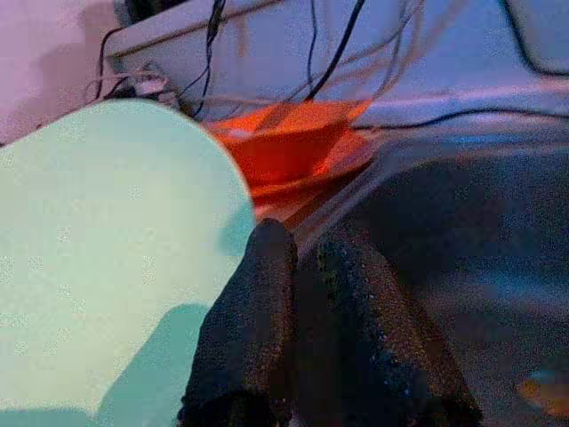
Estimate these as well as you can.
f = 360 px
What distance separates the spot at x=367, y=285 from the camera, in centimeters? Its depth is about 6.9 centimeters.
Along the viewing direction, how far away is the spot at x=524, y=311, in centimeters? Estimated at 35.7 centimeters.
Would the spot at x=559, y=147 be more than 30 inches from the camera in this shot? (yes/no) No
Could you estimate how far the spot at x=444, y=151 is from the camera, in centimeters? It's roughly 37.0 centimeters from the lens.
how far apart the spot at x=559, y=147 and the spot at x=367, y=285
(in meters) They're about 0.355 meters apart.
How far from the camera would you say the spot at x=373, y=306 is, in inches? It's roughly 2.6 inches from the lens.
